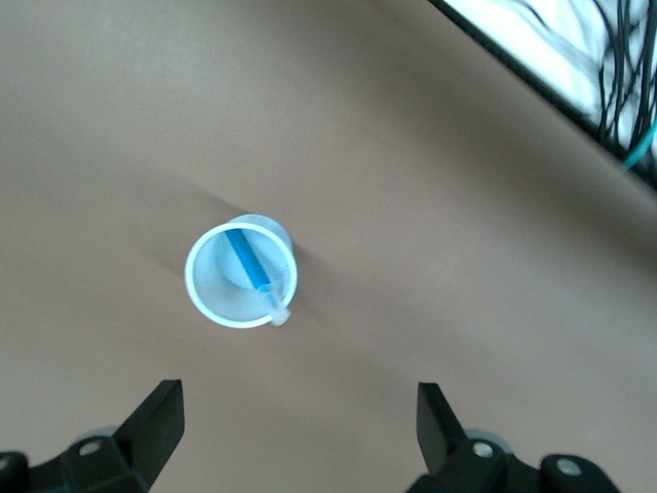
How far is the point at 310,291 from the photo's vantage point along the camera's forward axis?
43.2 centimetres

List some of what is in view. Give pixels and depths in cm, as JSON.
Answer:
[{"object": "blue cup", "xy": [218, 286], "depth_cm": 37.8}]

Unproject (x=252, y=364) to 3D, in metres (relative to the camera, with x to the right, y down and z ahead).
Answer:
(-0.088, 0.129, 0.442)

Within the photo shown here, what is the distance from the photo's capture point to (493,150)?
1.366 ft

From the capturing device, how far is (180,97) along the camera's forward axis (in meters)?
0.382

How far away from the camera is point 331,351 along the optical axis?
1.468 feet

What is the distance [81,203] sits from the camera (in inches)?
15.44

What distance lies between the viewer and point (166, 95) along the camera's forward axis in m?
0.380

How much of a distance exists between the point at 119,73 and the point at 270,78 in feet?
0.466

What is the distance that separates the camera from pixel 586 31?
40.0 centimetres

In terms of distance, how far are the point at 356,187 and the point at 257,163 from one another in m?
0.104

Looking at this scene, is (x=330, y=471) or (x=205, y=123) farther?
(x=330, y=471)

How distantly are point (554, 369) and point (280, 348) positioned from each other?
331mm

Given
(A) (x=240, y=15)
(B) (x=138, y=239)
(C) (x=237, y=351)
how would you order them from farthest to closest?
(C) (x=237, y=351)
(B) (x=138, y=239)
(A) (x=240, y=15)

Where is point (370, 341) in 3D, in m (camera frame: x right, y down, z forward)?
(0.044, 0.106, 0.449)

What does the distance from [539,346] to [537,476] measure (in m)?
0.422

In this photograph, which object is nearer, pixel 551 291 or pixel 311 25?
pixel 311 25

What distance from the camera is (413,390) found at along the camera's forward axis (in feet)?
1.531
